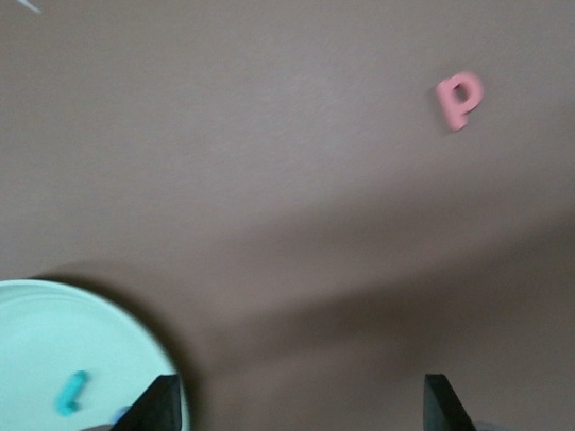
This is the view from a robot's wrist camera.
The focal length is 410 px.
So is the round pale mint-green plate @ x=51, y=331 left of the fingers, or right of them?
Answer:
Left
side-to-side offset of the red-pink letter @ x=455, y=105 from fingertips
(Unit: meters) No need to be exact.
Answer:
Right by 0.09m
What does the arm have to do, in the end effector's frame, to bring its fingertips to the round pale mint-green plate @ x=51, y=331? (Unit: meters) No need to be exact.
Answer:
Left by 0.18m, down by 0.02m and forward by 0.12m
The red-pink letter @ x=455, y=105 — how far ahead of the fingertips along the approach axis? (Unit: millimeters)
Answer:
Approx. 106mm
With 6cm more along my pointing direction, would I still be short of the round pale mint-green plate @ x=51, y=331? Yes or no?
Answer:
Yes
